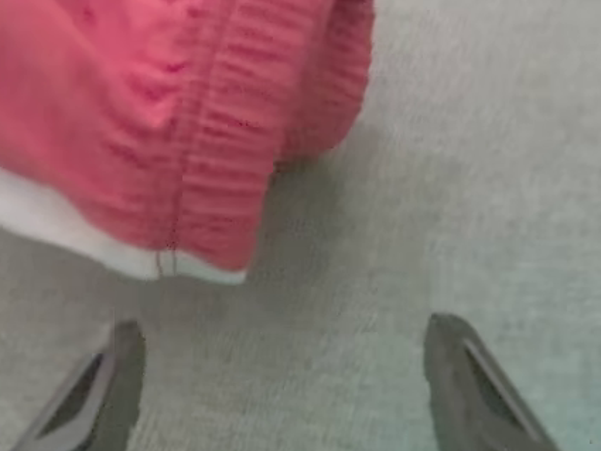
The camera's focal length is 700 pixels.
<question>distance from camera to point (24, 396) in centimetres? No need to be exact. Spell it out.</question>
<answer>fifteen centimetres</answer>
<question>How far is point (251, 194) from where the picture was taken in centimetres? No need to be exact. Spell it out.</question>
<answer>twelve centimetres</answer>
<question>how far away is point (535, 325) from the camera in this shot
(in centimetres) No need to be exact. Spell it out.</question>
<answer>fourteen centimetres</answer>
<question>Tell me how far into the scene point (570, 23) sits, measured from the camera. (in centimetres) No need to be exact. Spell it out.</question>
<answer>twenty-one centimetres</answer>
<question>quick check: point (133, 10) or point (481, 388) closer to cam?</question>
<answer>point (481, 388)</answer>
